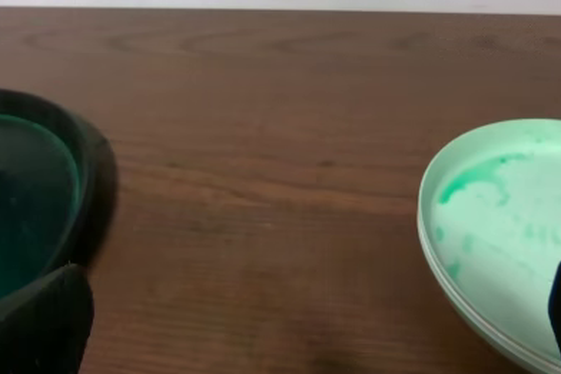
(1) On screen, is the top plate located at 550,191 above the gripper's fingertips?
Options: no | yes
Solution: yes
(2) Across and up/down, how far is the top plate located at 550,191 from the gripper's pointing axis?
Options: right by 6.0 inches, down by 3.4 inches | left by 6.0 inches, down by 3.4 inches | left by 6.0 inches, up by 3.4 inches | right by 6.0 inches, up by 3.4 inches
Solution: right by 6.0 inches, down by 3.4 inches
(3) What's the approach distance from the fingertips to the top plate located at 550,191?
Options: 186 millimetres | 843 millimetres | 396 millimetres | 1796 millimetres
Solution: 186 millimetres
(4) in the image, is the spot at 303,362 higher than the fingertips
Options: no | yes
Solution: no
